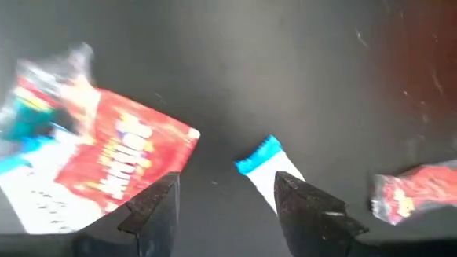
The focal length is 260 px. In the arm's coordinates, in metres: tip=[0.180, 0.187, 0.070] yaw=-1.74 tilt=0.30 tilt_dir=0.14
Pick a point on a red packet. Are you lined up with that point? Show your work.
Red packet: at (140, 149)
Spot straight below the gripper: (229, 157)
Offset right in the image ≈ -0.059 m
Offset up in the image ≈ 0.008 m
Image right, in the arm's axes = (cos(yaw), sin(yaw)) = (cos(-1.74), sin(-1.74)) = (-0.168, -0.986)
Image up, in the arm's axes = (-sin(yaw), cos(yaw)) = (0.986, -0.168)
Move = offset right * image right + offset up * image up = -0.059 * (-0.168, -0.986) + 0.008 * (0.986, -0.168) = (0.018, 0.057) m
Goal = tip + move = (0.180, 0.187) + (0.018, 0.057) = (0.198, 0.244) m
Length of the move = sqrt(0.018^2 + 0.057^2) = 0.060 m
Lined up (within 0.02 m)? 0.060 >= 0.02, so no
